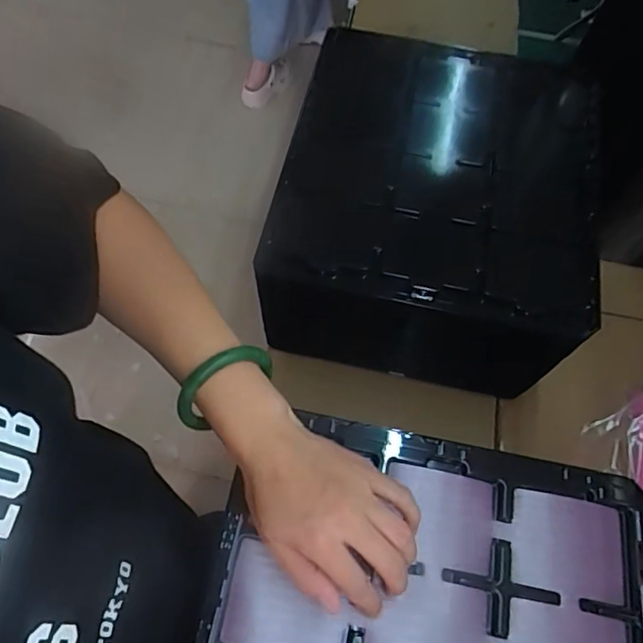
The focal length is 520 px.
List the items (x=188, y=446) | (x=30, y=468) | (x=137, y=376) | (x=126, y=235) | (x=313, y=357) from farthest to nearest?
1. (x=137, y=376)
2. (x=188, y=446)
3. (x=313, y=357)
4. (x=126, y=235)
5. (x=30, y=468)

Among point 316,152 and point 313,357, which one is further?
point 313,357

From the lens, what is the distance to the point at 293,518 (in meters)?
0.359

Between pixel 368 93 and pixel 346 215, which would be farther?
pixel 368 93

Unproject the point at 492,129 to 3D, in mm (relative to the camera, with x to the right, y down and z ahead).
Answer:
(194, -219, 593)

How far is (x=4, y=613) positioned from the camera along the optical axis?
0.654 feet

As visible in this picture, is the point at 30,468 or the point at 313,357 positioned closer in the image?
the point at 30,468

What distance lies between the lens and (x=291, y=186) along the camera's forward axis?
583 mm

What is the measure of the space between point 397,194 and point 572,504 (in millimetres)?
337

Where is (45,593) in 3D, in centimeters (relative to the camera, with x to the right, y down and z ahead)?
(-11.5, 11.3, 21.8)

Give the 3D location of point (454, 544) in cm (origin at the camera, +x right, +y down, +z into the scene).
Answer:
(10.6, 17.7, 41.4)

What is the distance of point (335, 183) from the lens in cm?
58.1

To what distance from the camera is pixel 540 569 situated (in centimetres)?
40.5

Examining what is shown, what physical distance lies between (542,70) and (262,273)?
1.430ft

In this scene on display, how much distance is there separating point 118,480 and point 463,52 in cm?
60.3

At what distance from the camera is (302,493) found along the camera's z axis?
0.362 metres

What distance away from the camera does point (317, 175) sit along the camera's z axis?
585 millimetres

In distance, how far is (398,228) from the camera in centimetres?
54.2

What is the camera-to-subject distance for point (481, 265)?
1.722 ft

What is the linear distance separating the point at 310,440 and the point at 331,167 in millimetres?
328

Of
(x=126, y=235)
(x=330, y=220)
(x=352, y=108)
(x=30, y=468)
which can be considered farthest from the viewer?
(x=352, y=108)

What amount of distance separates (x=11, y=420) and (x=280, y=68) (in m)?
1.929
